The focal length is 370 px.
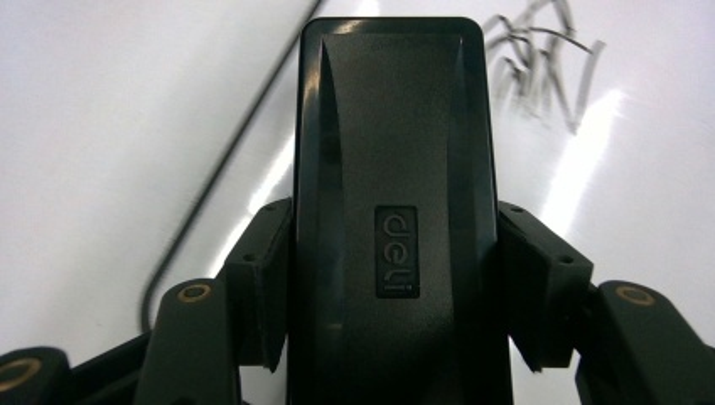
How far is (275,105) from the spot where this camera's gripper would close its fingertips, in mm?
59

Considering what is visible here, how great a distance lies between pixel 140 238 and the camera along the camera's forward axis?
0.401 ft

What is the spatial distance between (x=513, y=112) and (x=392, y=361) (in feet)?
0.308

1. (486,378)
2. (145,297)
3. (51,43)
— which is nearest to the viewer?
(486,378)

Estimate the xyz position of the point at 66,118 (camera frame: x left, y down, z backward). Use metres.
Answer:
(0.106, -0.030, -0.132)

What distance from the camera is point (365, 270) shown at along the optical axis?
0.076m

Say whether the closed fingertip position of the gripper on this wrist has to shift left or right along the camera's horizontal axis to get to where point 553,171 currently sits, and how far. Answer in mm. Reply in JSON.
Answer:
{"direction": "right", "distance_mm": 55}

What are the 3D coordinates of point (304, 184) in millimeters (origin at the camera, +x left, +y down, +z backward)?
(12, -4, -81)

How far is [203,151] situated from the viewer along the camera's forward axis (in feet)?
0.420

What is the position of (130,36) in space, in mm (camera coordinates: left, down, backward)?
(86, -63, -138)

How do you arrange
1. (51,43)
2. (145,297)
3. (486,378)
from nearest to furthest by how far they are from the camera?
(486,378) → (145,297) → (51,43)

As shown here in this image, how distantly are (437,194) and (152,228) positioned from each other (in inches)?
3.83

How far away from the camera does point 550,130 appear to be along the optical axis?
0.123m

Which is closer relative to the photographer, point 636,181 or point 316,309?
point 316,309

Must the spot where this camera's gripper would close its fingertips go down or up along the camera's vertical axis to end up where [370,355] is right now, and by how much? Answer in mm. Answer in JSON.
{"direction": "down", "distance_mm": 23}

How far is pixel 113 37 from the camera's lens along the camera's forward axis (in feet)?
0.454

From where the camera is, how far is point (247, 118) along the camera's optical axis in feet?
0.424

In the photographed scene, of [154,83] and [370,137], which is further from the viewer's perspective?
[154,83]

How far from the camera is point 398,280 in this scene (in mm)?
76

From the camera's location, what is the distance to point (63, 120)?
13.2 centimetres

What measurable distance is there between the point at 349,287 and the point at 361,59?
5.2 cm

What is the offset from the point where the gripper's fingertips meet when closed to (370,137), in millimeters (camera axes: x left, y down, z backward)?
(7, -22, 32)

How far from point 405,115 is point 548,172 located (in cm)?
6.5

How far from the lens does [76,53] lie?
13.7cm

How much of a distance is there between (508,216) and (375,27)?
54 mm

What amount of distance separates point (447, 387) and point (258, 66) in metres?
0.120

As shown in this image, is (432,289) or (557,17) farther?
(557,17)
